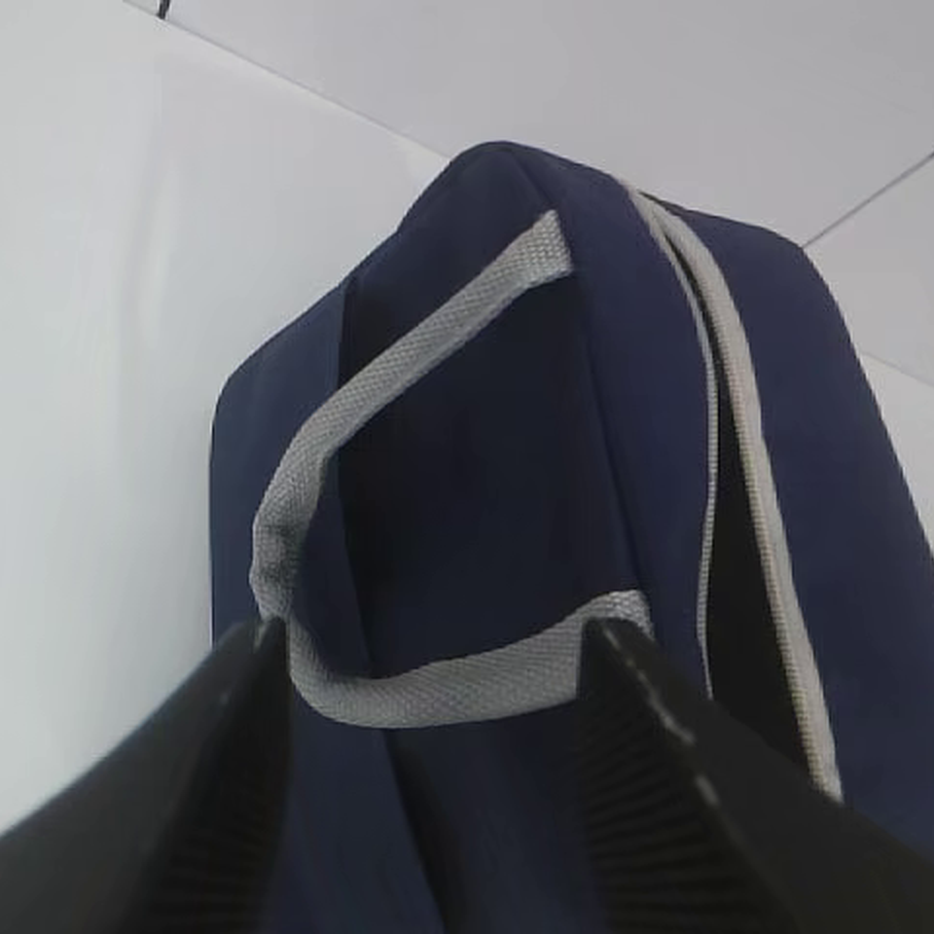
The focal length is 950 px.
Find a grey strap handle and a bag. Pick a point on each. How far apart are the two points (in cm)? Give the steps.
Grey strap handle: at (528, 676), depth ≈ 21.7 cm
Bag: at (580, 403), depth ≈ 22.7 cm
Offset in the image plane ≈ 6.3 cm
Depth offset = 22.7 - 21.7 = 1.0 cm
Straight-line distance = sqrt(offset in the image plane^2 + depth offset^2) = sqrt(6.3^2 + 1.0^2) = 6.4 cm
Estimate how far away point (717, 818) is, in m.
0.075
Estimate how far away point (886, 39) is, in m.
0.475
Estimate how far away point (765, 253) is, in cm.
29.3
